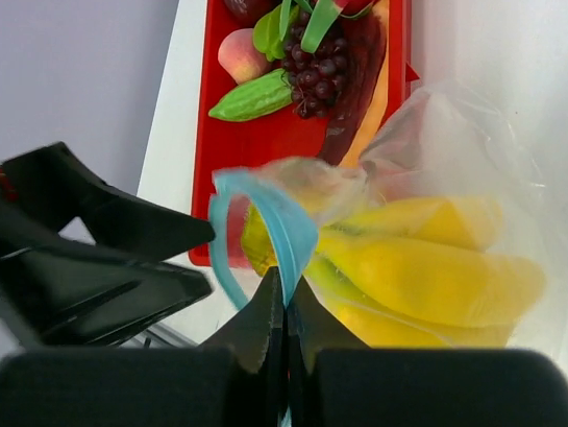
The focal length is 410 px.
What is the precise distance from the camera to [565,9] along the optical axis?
37.9 centimetres

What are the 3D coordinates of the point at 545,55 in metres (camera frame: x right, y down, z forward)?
(0.249, -0.149, 0.384)

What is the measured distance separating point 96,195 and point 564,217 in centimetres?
38.6

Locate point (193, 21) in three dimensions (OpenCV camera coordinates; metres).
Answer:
(-0.162, -0.342, 0.735)

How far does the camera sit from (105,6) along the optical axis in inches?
28.31

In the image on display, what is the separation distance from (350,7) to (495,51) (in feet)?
0.53

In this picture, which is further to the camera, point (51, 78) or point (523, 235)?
point (51, 78)

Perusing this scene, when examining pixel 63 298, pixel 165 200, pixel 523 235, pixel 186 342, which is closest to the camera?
pixel 63 298

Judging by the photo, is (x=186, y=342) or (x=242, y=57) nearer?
(x=242, y=57)

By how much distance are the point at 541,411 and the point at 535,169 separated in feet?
1.35

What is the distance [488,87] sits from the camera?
41.3cm

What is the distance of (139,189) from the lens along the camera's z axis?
77.6 cm

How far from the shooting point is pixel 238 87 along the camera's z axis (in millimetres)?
555

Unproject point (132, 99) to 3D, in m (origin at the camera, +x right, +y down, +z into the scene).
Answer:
(-0.289, -0.217, 0.787)

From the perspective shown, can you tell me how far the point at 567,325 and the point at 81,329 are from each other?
0.38 m

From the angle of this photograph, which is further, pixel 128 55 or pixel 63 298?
pixel 128 55

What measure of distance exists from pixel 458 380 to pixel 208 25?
623 millimetres

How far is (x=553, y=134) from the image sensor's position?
37.1 cm

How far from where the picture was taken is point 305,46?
45.1 cm

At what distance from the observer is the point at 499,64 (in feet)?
1.34

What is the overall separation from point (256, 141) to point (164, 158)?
22.7 cm

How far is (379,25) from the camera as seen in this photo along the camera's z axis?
1.529 feet

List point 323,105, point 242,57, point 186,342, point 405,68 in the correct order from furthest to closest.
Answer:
point 186,342
point 242,57
point 323,105
point 405,68
